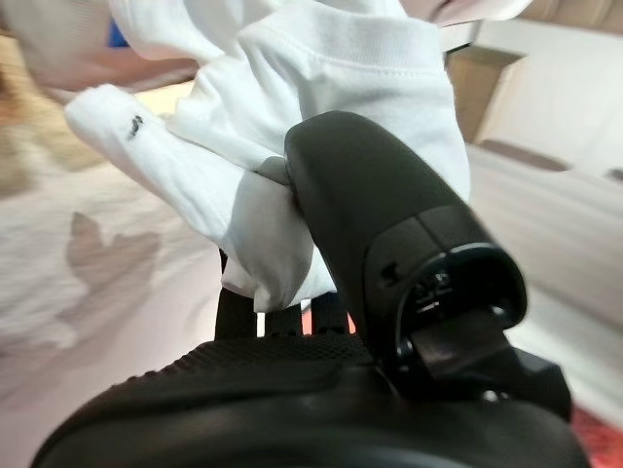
Checking the spot at 475,367 against the spot at 100,165, the one with less depth is the spot at 475,367.
